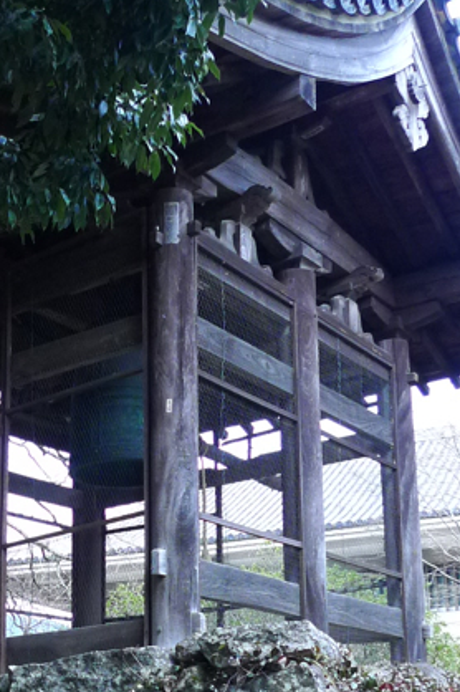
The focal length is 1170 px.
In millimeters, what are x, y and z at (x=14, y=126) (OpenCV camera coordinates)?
(-1139, -1142, 6276)

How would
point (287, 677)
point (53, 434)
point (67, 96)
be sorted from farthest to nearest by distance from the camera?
1. point (53, 434)
2. point (67, 96)
3. point (287, 677)

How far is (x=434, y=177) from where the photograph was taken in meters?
8.36

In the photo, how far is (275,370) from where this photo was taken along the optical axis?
23.8ft

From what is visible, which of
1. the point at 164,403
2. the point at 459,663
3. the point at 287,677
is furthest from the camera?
the point at 459,663

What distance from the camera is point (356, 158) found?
8.28 metres

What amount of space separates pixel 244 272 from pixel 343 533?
9.28 meters

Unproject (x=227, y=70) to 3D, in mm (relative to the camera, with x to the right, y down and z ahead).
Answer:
(-27, -1389, 6267)

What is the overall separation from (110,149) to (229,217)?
6.96 ft

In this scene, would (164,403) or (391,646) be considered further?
(391,646)

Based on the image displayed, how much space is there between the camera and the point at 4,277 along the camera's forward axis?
23.9ft

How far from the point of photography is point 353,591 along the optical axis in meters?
9.85

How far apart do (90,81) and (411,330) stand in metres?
5.16

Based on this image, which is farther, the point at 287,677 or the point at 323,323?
the point at 323,323

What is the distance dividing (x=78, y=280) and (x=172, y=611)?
214 centimetres

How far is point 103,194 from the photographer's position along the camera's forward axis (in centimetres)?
508

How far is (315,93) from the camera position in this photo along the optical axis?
21.7 feet

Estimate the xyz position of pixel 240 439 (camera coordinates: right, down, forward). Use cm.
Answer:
(7, 62, 777)

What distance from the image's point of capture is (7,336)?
7090mm

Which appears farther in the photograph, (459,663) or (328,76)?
(459,663)

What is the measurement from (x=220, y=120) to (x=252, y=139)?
102 cm

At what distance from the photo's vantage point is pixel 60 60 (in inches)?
177

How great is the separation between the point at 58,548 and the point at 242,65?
366 cm
